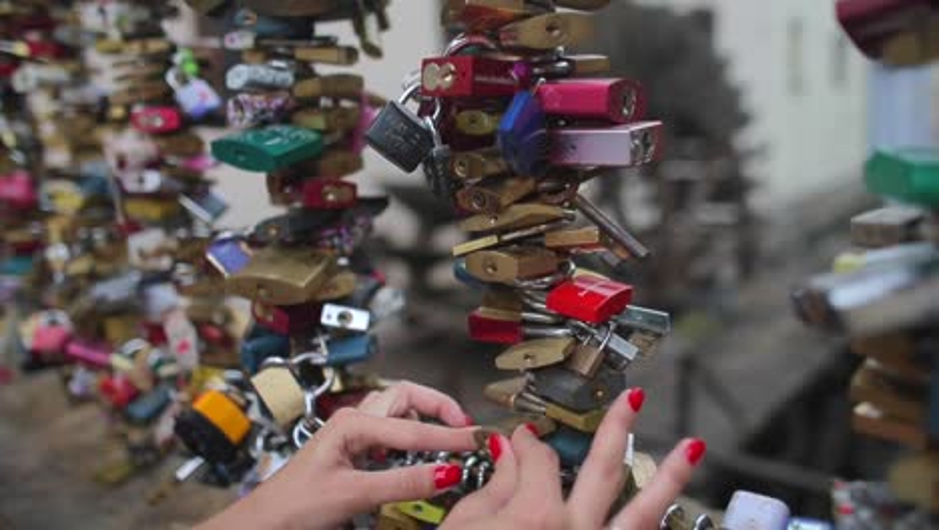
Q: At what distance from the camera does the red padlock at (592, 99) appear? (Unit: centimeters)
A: 60.9 cm
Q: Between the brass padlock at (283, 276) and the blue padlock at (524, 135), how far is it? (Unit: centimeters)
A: 17.5 cm
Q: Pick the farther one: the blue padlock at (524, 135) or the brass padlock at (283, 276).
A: the brass padlock
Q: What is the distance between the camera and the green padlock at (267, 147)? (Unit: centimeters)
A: 71.0 cm
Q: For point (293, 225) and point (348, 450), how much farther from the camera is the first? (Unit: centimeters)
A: 11.0 cm
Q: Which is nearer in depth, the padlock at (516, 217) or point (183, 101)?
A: the padlock at (516, 217)
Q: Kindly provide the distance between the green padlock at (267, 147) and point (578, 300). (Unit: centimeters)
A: 18.8 cm
